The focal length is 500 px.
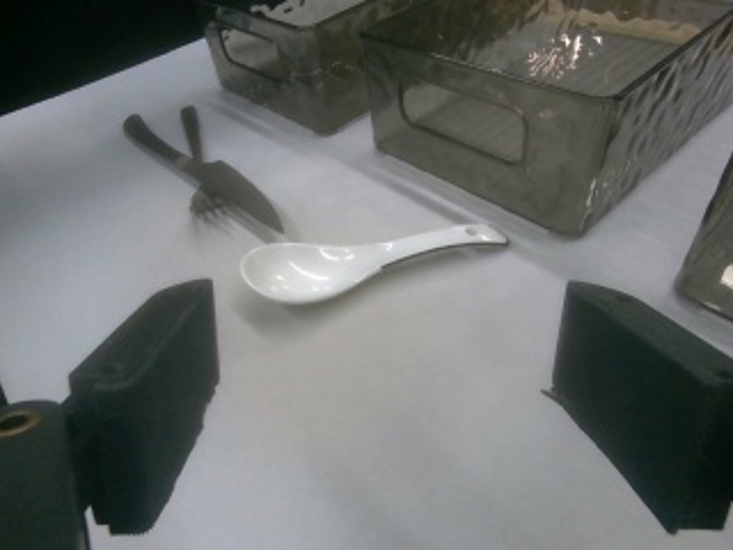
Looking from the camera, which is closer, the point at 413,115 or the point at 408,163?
the point at 413,115

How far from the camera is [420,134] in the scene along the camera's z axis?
295mm

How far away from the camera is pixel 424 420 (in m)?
0.197

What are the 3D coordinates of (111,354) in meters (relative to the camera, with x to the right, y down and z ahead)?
(-0.036, 0.011, 0.069)

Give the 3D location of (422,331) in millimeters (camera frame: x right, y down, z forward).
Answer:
(25, 25, 228)

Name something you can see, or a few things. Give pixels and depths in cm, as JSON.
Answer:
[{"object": "white spoon", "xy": [349, 262], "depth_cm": 25.8}]

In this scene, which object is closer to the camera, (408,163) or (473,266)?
(473,266)

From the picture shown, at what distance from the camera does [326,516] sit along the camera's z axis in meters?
0.175

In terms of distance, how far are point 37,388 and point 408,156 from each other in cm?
23.9

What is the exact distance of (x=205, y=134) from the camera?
1.252ft

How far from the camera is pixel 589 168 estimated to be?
0.751 ft

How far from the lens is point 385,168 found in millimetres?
323

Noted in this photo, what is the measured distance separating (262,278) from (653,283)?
184 millimetres

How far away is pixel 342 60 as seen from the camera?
33.2 cm

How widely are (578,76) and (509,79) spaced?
0.606ft

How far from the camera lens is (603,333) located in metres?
0.087

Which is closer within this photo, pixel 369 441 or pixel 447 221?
pixel 369 441

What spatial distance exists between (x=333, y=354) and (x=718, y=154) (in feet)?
0.831
